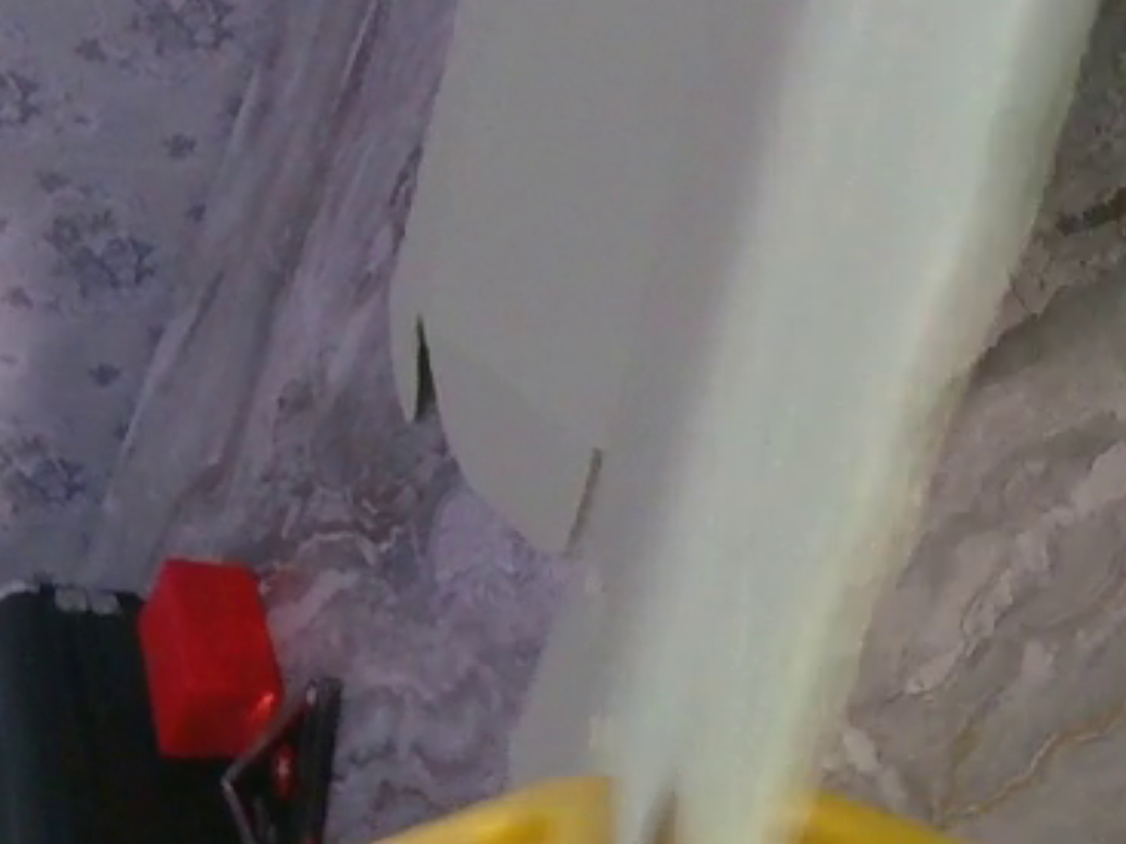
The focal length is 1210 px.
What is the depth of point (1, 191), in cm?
51.6
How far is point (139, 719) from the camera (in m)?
0.383
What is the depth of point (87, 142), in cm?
52.4
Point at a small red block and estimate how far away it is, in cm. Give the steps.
Location: (207, 636)
Opposite edges: (194, 562), (226, 756)
Size in pixels = sqrt((226 - 194)^2 + (756 - 562)^2) = 197 px
Physical size ≈ 6.5 cm
Depth = focal length * physical size / size in pixels = 1210 * 6.5 / 197 = 39.9 cm
